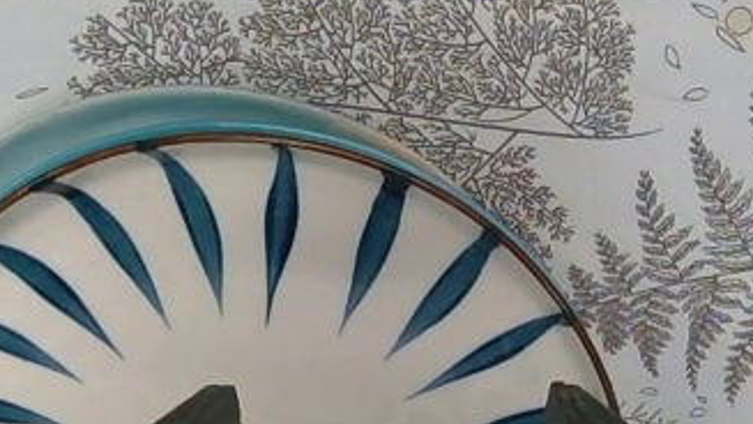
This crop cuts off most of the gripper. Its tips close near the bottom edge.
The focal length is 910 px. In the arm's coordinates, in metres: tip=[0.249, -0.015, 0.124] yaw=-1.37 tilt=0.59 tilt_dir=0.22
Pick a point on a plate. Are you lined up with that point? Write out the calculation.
Plate: pixel (293, 261)
Going straight down, the gripper lands at: (400, 271)
Error right in the picture ≈ -0.027 m
Error up in the picture ≈ 0.002 m
Picture right, in the arm's axes = (cos(yaw), sin(yaw)) = (cos(-1.37), sin(-1.37)) = (0.199, -0.980)
Picture up, in the arm's axes = (-sin(yaw), cos(yaw)) = (0.980, 0.199)
Move = error right × picture right + error up × picture up = -0.027 × (0.199, -0.980) + 0.002 × (0.980, 0.199) = (-0.003, 0.027) m
Goal = tip + move = (0.249, -0.015) + (-0.003, 0.027) = (0.246, 0.012) m
Distance to move = √((-0.003)² + 0.027²) = 0.027 m
Lined up (within 0.02 m)? 0.027 ≥ 0.02, so no
